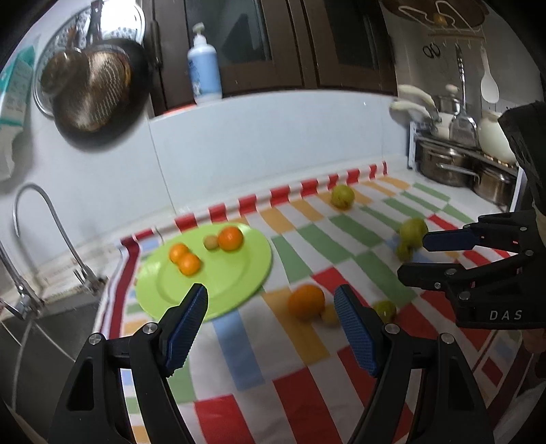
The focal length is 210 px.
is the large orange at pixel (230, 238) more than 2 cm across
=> Yes
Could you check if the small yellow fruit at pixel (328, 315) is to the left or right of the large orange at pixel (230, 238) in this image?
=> Right
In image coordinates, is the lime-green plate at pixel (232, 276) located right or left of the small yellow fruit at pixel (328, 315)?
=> Left
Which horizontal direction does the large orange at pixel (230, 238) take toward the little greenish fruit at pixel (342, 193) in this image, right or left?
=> Right
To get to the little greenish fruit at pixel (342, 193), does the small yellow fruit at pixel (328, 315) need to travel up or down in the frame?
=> Up
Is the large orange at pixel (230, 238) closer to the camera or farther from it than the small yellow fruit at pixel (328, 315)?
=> Farther
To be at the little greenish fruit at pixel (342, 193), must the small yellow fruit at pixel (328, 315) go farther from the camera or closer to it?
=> Farther
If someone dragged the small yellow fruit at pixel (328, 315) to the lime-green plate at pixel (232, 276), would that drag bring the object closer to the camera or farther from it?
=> Farther
